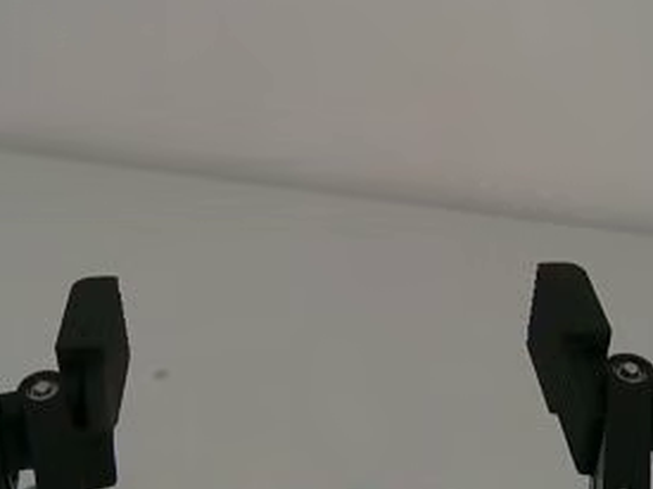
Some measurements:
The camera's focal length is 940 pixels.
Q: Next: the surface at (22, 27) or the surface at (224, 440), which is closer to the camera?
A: The surface at (224, 440).
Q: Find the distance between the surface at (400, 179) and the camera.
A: 47.6 centimetres.
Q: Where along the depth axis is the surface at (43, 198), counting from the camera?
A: 46.0 centimetres.
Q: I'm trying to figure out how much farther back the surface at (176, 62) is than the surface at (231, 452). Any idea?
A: 11.7 centimetres.
